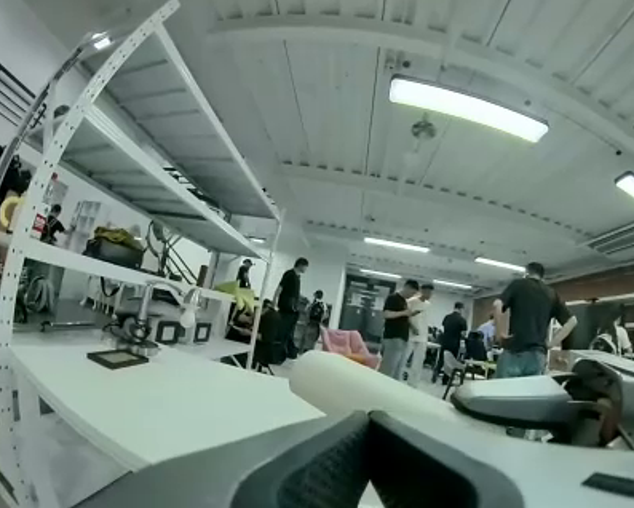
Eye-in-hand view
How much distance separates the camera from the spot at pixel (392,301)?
Approx. 298 cm

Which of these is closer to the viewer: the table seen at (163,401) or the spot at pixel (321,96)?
The table seen at (163,401)

